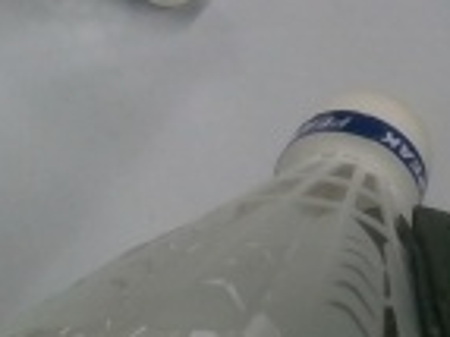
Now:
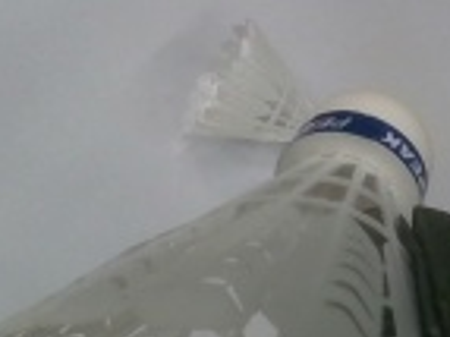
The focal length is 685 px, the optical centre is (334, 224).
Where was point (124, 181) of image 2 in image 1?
out of view
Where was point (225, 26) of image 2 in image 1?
out of view
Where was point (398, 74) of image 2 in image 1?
out of view
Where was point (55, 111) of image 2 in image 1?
out of view
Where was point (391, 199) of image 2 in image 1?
moved
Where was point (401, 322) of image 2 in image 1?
on the gripper
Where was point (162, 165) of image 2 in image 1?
out of view
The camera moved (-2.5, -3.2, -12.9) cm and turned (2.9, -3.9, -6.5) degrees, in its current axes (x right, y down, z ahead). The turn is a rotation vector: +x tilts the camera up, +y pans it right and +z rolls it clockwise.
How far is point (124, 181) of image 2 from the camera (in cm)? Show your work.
In image 1: out of view, so can't triangulate
Depth ~ 33.2 cm
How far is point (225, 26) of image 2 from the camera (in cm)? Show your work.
In image 1: out of view, so can't triangulate
Depth ~ 38.1 cm
